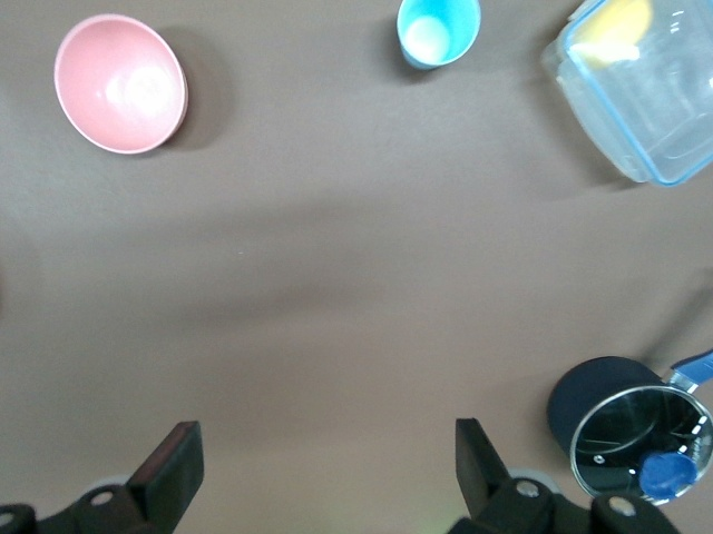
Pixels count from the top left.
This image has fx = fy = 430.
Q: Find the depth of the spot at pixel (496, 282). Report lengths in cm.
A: 55.3 centimeters.
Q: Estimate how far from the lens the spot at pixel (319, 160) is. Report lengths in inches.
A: 20.4 inches.
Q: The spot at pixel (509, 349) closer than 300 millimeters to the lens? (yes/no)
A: No.
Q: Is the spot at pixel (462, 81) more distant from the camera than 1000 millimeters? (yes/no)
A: No.
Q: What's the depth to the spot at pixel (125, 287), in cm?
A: 56.4 centimeters.
